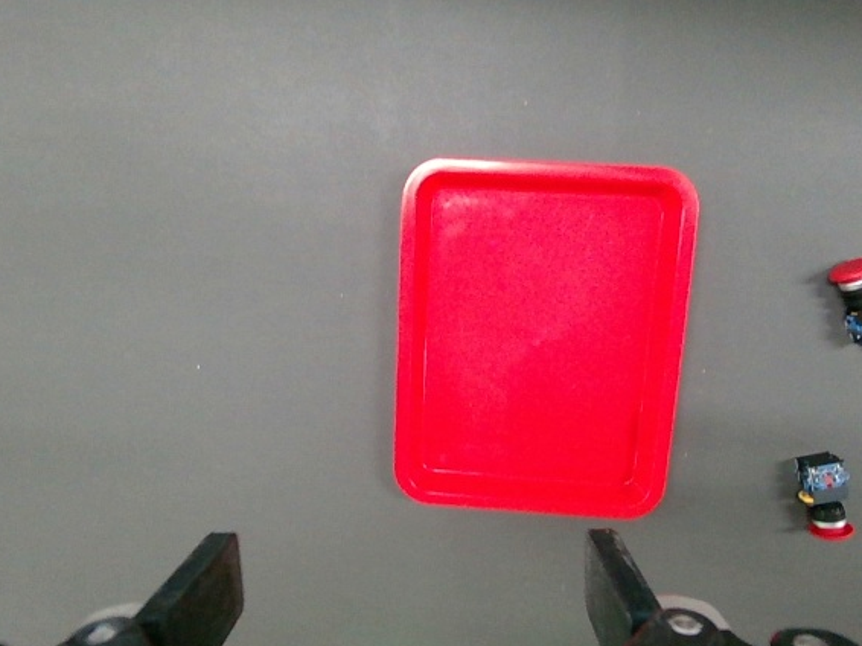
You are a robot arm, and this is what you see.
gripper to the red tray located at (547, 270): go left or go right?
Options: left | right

right

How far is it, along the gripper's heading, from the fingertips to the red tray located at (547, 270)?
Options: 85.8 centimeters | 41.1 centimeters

41.1 centimeters

